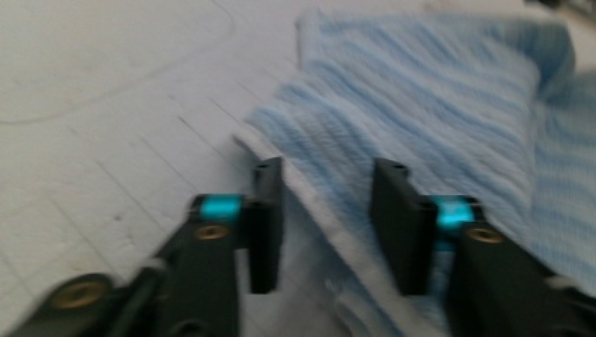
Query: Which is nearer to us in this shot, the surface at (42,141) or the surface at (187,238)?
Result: the surface at (187,238)
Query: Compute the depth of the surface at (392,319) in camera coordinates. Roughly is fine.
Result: 87mm
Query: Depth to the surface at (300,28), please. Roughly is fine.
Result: 207mm
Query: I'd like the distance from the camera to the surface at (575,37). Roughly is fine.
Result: 312mm
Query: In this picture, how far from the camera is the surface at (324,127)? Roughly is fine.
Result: 122mm
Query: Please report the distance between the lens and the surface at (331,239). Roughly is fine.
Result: 98mm
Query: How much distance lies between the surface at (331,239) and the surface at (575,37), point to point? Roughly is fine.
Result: 382mm
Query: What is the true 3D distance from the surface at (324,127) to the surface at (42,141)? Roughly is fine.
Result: 115mm
